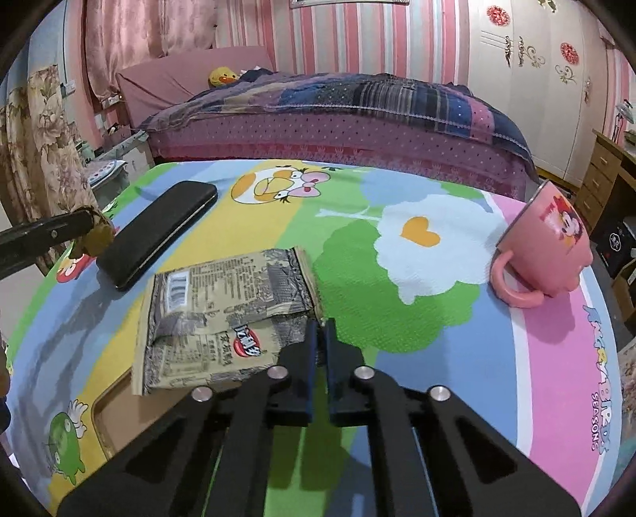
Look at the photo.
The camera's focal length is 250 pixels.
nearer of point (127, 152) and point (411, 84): Point (411, 84).
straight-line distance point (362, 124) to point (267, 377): 0.91 m.
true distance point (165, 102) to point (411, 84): 1.72 m.
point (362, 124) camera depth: 0.78 m.
